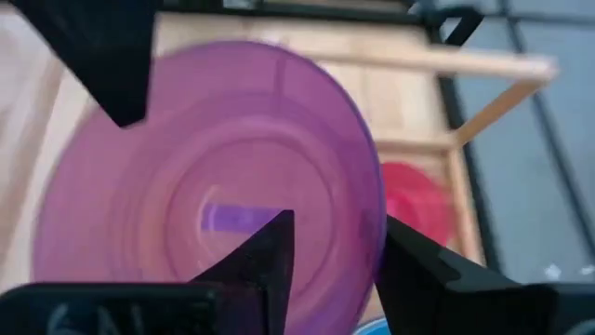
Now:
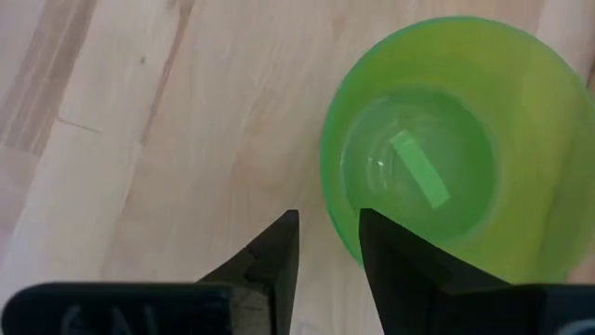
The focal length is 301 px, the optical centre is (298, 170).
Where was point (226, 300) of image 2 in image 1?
on the gripper
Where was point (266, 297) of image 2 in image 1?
on the gripper
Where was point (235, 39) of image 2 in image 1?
out of view
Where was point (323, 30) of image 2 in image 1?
out of view
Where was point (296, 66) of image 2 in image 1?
out of view
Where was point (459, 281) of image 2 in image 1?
on the gripper
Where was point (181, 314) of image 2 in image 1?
on the gripper
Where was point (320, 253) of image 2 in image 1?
out of view
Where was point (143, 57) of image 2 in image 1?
out of view
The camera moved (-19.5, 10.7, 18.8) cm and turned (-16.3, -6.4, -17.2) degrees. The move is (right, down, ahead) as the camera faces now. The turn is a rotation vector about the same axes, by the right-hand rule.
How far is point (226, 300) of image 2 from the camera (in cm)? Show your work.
Same point in image 1: it moves with the camera, so can't triangulate
Estimated depth ~ 3.4 cm
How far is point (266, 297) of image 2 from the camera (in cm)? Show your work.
Same point in image 1: it moves with the camera, so can't triangulate
Estimated depth ~ 5.2 cm
